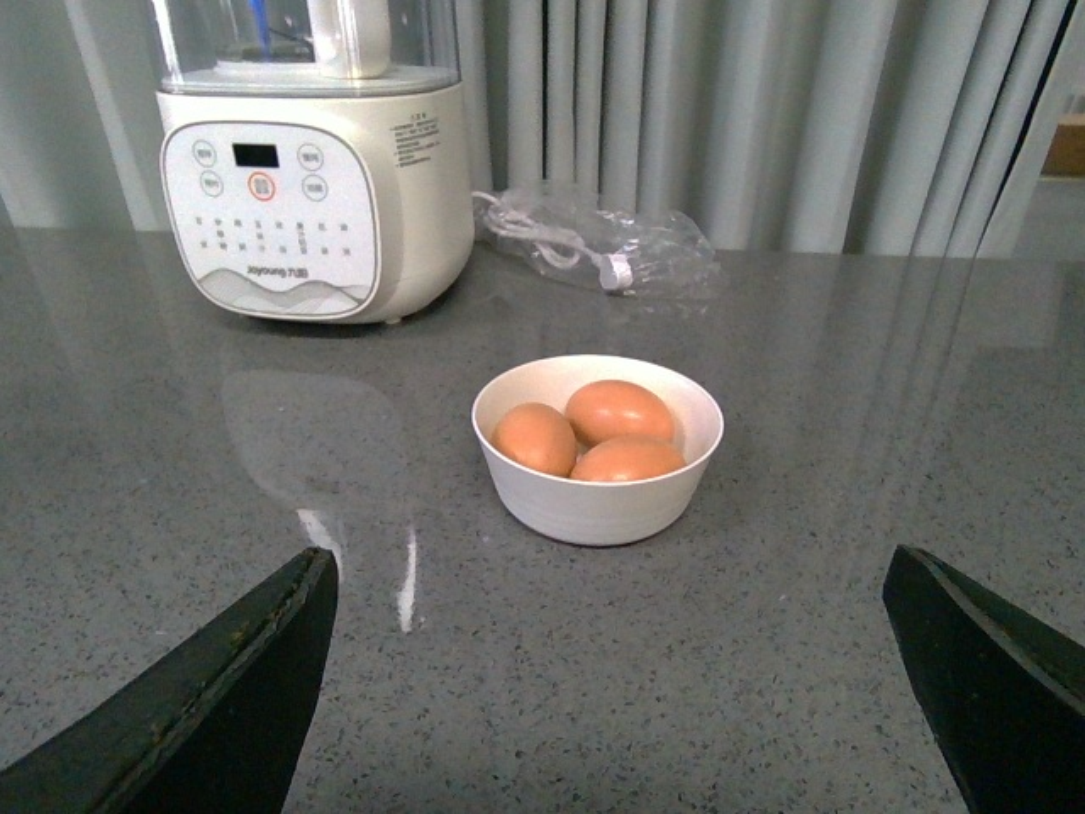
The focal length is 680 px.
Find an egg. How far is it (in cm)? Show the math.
Location: (533, 433)
Edges: (503, 419), (576, 455)
Apparent size = √((576 − 503)² + (455 − 419)²) = 81 px
Actual size ≈ 3.9 cm
Distance from the camera = focal length × actual size / apparent size = 680 × 3.9 / 81 = 32.7 cm
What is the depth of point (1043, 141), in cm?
63.7
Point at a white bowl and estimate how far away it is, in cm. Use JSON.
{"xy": [567, 509], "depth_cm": 29.1}
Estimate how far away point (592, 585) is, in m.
0.290
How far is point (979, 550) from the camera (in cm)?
31.2
